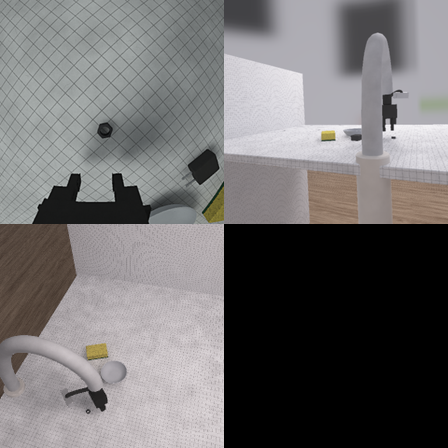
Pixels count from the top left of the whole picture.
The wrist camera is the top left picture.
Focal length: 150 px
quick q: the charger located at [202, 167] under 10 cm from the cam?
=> no
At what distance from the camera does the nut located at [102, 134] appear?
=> around 17.2 cm
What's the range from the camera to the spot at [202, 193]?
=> around 21.0 cm
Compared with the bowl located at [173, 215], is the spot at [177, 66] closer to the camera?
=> yes
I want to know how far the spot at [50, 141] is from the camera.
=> around 17.5 cm
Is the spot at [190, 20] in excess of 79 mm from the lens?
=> yes
